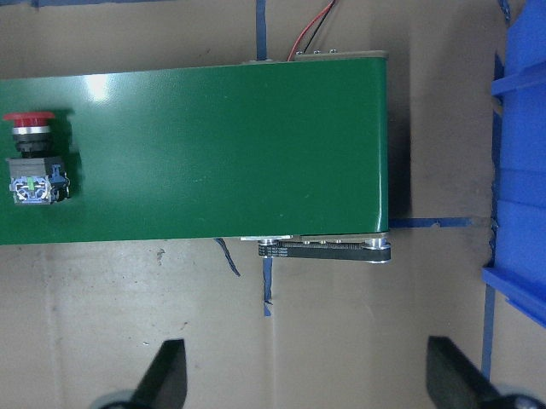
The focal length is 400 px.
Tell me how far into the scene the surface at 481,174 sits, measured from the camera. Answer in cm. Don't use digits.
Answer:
Forty-one centimetres.
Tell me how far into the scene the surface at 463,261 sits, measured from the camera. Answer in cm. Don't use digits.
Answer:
Forty-two centimetres.
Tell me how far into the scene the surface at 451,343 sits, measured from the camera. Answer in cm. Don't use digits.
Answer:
Fourteen centimetres.
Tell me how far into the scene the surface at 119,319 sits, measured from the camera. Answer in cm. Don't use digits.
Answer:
Forty-five centimetres.
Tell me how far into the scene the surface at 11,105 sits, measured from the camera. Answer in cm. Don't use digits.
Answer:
Thirty-five centimetres.
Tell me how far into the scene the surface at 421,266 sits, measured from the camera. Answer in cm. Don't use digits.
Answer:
Forty-two centimetres.
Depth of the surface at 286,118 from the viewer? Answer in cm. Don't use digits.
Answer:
Thirty-four centimetres.
